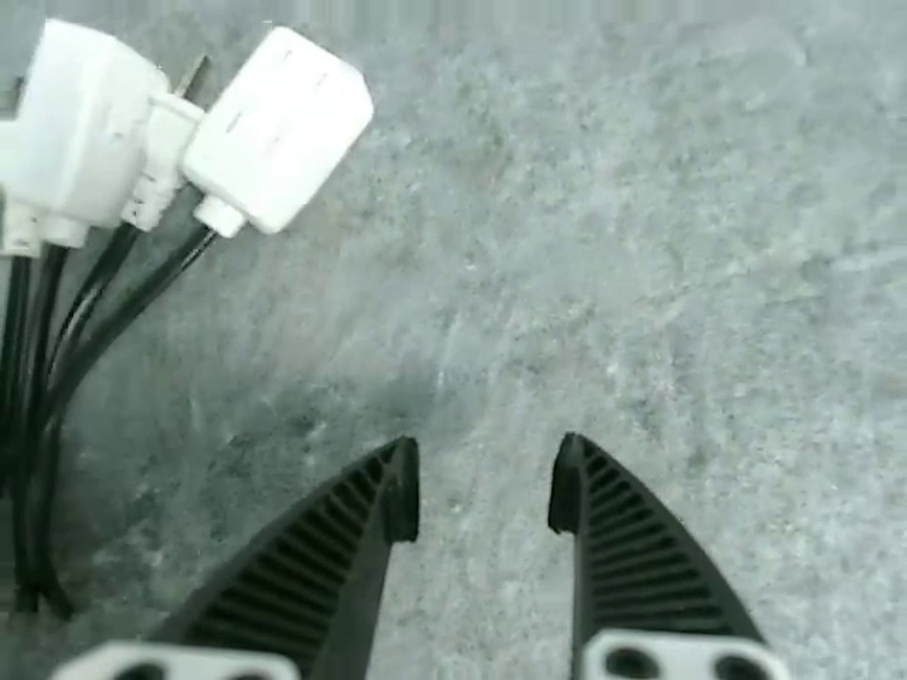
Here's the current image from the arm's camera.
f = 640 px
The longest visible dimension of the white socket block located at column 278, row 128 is 4.8 centimetres.
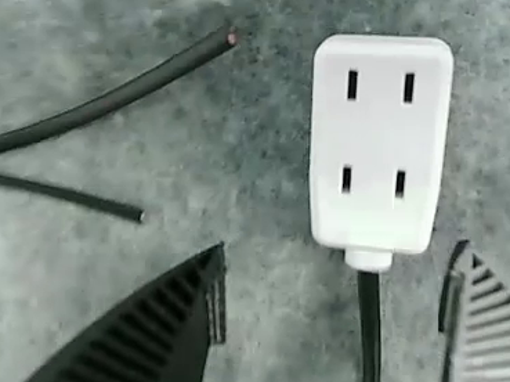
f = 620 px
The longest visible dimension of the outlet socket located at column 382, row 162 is 4.8 centimetres.
